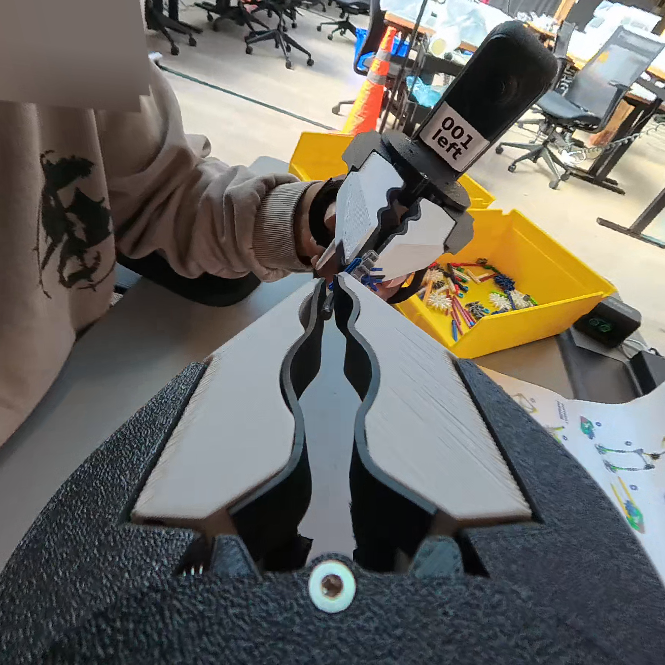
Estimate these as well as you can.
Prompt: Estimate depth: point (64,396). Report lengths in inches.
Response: 14.4 inches

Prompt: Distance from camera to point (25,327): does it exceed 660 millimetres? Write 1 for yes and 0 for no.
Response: 0

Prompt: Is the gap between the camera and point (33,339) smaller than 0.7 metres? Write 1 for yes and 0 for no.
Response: 1

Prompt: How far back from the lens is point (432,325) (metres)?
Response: 0.496 metres

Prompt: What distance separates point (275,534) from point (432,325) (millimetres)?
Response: 444 millimetres

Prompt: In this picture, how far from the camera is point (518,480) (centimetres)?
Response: 7.0 centimetres

